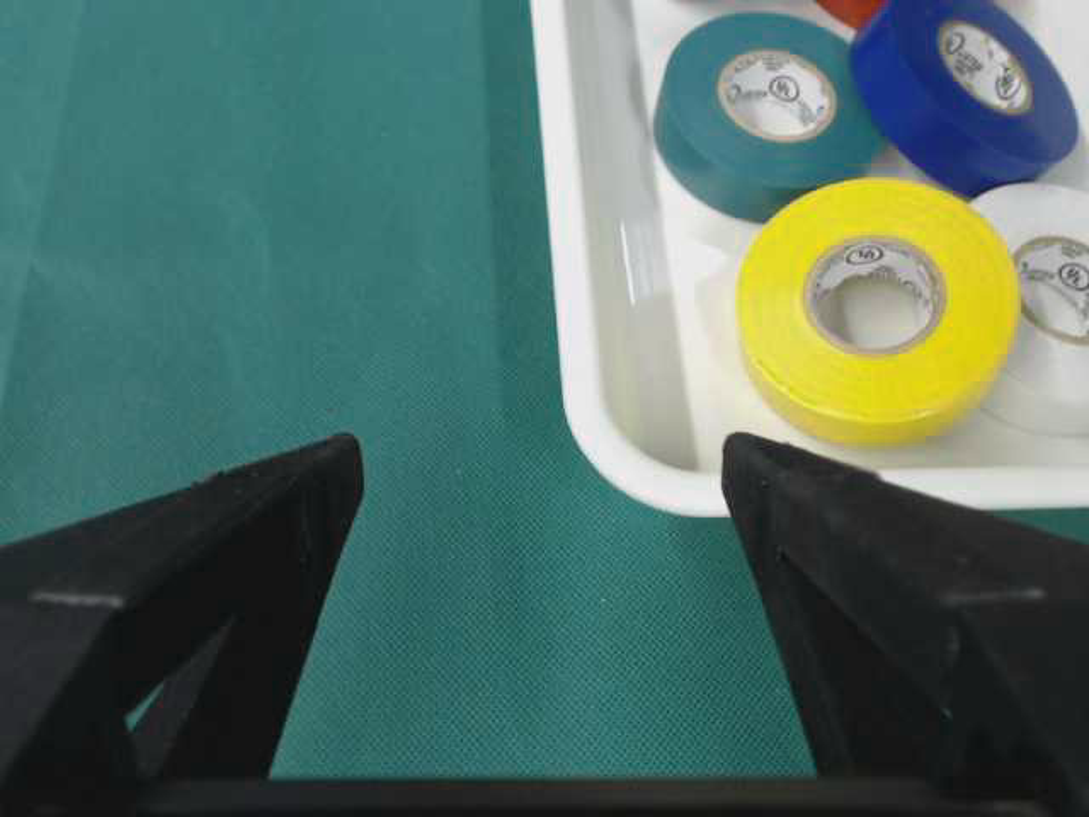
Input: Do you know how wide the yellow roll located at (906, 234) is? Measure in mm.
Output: 72 mm.
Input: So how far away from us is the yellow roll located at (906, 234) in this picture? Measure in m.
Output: 0.302 m.
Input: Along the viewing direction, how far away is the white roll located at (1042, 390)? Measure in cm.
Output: 31.4 cm.
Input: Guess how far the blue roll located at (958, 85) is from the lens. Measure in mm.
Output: 326 mm.
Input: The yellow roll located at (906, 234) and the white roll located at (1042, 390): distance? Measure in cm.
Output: 6.1 cm.
